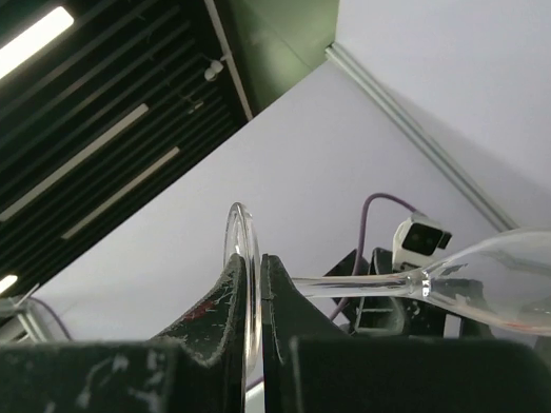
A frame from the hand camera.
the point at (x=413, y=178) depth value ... 98.5 centimeters
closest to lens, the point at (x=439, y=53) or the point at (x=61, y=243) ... the point at (x=439, y=53)
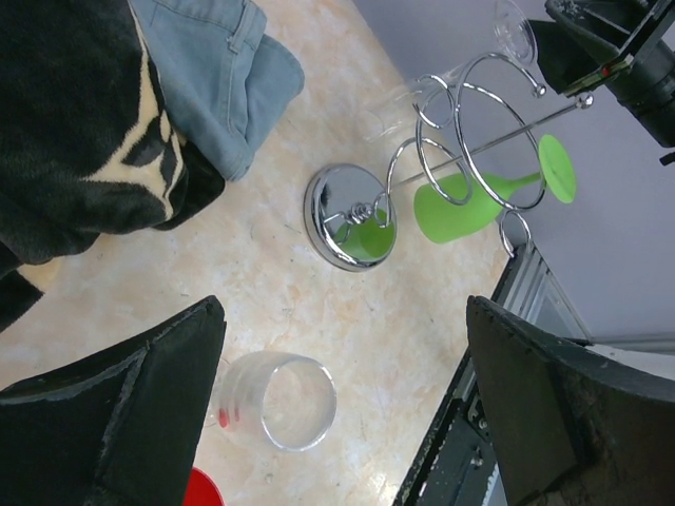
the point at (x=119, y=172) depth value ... 27.3 centimeters
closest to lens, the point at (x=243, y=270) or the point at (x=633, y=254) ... the point at (x=243, y=270)
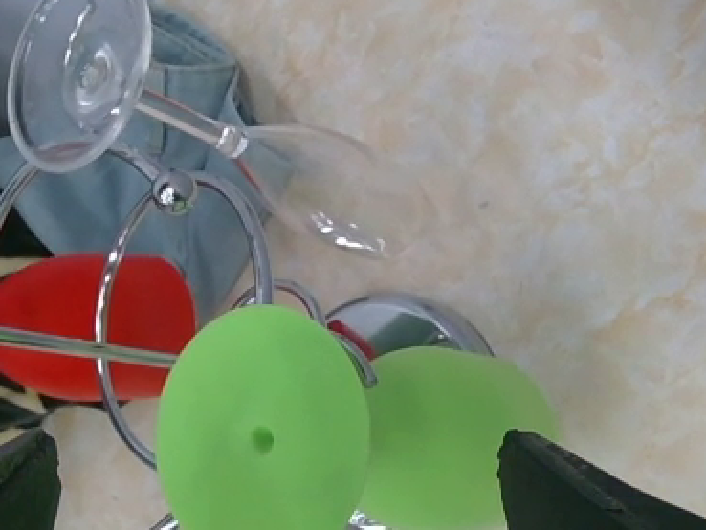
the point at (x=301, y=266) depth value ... 51.1 centimeters
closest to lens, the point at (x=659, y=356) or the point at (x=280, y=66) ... the point at (x=659, y=356)
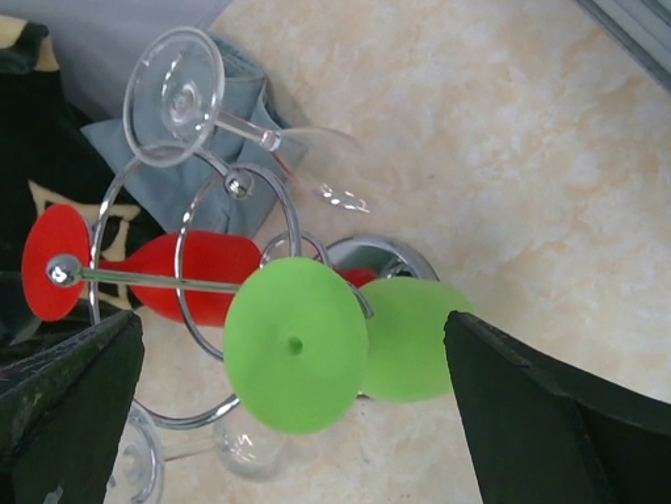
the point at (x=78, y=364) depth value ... 10.3 centimeters
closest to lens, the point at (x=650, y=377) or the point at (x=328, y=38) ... the point at (x=650, y=377)
